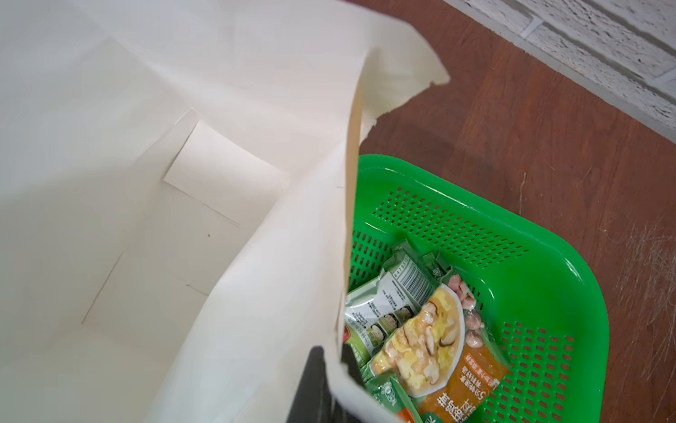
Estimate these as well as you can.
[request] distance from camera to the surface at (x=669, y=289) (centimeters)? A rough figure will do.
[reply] Around 38 centimeters
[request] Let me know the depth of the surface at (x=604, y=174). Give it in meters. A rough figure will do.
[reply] Around 0.40 meters
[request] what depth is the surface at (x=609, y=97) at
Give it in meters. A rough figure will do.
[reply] Around 0.45 meters
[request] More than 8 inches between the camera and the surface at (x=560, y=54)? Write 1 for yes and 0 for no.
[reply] 1
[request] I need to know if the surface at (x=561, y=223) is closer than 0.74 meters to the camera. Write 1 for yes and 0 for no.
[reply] 1
